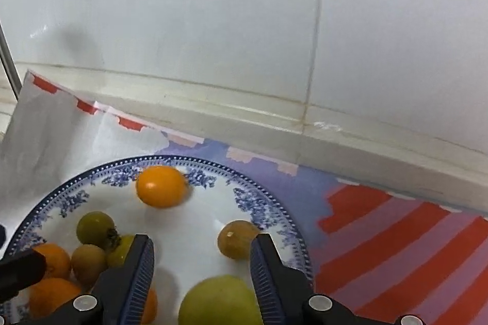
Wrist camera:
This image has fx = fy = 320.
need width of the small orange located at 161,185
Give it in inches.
approx. 1.7 inches
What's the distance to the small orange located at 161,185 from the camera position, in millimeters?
approx. 233 millimeters
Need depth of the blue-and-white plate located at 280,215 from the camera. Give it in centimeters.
approx. 22.2 centimeters
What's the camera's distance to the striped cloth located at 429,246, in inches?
approx. 7.7 inches
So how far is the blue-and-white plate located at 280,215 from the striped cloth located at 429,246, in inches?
approx. 5.1 inches
